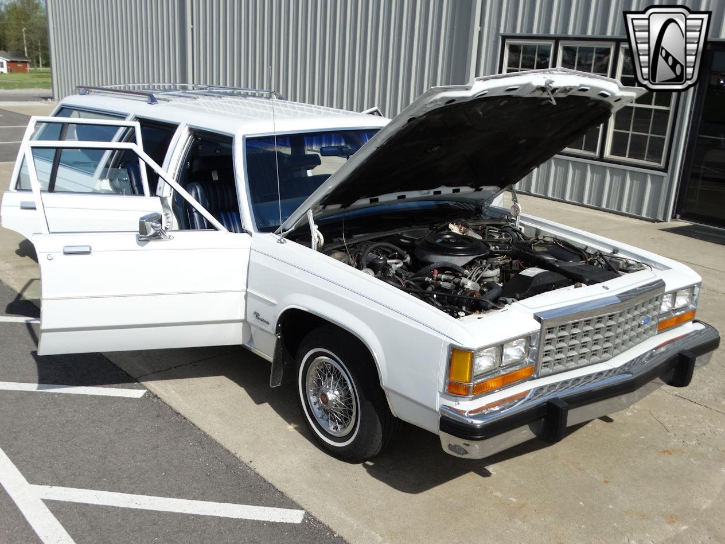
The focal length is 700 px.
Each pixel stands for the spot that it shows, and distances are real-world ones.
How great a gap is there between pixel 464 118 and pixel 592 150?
7324 mm

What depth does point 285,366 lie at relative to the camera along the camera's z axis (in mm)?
4352

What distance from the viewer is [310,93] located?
47.0 ft

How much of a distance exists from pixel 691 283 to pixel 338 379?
2.26 meters

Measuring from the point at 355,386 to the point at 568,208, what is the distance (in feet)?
25.5

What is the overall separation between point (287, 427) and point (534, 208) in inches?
280

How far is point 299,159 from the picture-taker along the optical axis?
4.91 metres

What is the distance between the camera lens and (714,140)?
937cm

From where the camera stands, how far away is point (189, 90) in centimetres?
731

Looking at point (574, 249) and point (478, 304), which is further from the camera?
point (574, 249)

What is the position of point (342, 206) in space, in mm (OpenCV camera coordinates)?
(-125, -412, 4445)

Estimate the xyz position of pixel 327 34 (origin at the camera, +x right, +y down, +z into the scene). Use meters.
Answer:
(-0.67, -4.60, 13.60)

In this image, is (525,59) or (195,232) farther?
(525,59)

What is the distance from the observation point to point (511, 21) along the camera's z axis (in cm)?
1090

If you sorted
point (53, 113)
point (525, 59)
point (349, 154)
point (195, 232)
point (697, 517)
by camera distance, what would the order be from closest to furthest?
point (697, 517)
point (195, 232)
point (349, 154)
point (53, 113)
point (525, 59)

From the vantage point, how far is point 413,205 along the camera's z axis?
16.7 ft

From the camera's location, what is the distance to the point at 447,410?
3293mm

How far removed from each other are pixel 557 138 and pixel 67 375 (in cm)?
386

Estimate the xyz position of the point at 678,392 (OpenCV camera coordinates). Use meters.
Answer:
(2.28, 0.87, 5.07)

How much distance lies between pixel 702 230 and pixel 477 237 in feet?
20.2

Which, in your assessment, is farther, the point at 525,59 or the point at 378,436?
the point at 525,59

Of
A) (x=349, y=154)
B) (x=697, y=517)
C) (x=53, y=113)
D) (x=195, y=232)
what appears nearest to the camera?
(x=697, y=517)

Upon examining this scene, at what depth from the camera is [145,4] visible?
17.9 m
